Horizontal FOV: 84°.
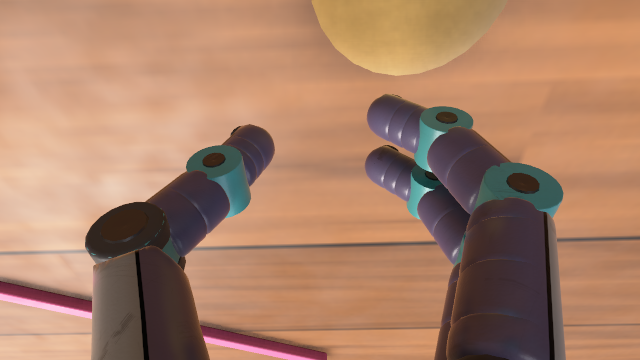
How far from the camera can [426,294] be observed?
31.4 centimetres

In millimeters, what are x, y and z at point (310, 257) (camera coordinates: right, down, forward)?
(-8, 61, 281)

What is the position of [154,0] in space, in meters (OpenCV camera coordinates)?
(-0.075, -0.081, 0.160)

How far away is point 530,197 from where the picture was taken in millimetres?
69

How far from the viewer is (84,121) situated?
201mm

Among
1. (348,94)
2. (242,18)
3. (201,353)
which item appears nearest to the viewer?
(201,353)

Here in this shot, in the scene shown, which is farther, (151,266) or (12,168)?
(12,168)

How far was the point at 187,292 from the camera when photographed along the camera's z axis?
0.239ft

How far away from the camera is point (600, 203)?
0.241 meters

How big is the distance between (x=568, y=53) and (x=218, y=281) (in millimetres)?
287

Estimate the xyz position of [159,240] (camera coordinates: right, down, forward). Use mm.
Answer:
(-36, 13, 79)

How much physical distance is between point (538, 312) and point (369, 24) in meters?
0.099

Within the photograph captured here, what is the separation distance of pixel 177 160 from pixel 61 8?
92 millimetres

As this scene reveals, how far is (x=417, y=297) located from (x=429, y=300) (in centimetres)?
1.3

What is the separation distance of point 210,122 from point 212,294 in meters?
0.180

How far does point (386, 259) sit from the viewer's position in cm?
28.2

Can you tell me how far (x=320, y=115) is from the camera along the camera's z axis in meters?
0.198

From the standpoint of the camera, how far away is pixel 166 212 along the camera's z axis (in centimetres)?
8.4

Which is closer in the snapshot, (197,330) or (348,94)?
(197,330)

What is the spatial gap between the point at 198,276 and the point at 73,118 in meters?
0.156

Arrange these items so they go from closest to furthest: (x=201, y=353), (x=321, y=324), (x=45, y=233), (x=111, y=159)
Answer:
(x=201, y=353) < (x=111, y=159) < (x=45, y=233) < (x=321, y=324)

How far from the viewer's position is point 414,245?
0.271 metres

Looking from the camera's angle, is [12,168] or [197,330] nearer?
[197,330]
